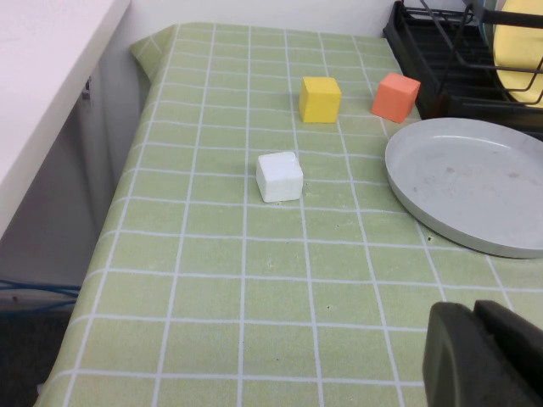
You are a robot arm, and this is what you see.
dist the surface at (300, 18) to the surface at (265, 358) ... 23.5 in.
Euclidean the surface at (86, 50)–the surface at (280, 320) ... 15.6 in.
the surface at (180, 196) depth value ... 17.9 in.
